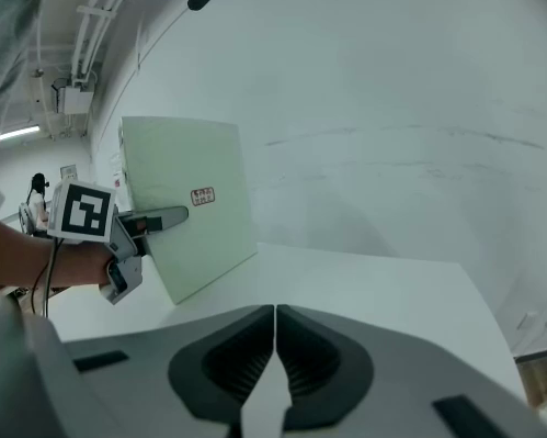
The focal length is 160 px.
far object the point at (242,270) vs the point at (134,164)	the point at (242,270)
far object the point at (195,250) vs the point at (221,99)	the point at (221,99)
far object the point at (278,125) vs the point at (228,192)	the point at (278,125)
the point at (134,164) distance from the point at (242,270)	29 centimetres
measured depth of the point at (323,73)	42 centimetres
